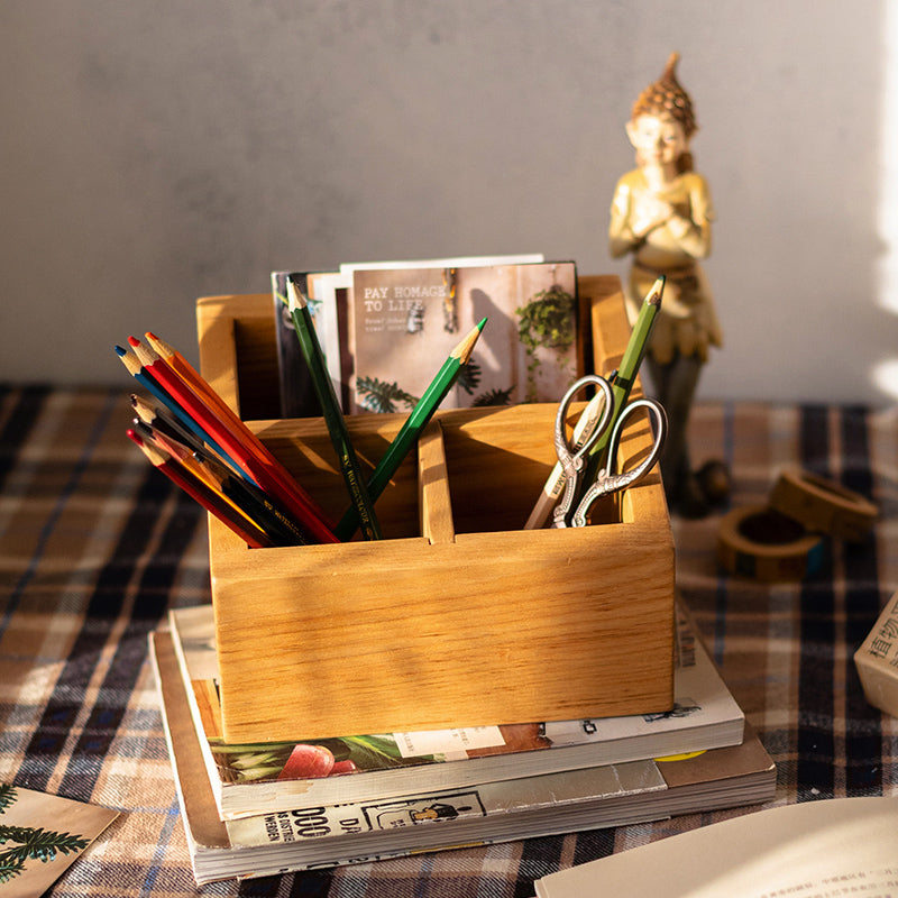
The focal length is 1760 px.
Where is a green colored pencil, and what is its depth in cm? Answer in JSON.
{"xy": [332, 413], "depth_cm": 69.3}
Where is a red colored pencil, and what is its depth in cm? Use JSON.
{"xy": [238, 445], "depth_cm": 67.1}
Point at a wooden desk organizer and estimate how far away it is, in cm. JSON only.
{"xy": [437, 570], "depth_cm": 65.1}
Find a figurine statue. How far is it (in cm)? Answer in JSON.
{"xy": [669, 252], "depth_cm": 85.9}
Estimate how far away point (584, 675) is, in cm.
68.0
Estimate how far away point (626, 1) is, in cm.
95.4
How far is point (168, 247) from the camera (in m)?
1.050
